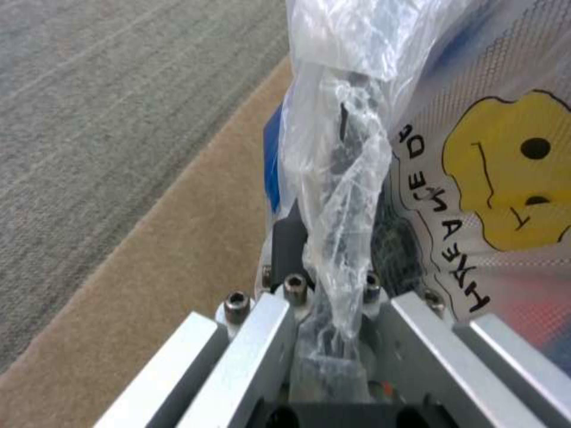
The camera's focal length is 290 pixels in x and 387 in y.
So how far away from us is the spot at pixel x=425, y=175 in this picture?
23.4 cm
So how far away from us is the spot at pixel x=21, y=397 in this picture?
29.8 cm
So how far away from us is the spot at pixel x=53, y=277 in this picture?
35.4 cm
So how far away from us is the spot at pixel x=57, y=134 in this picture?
43.7 cm
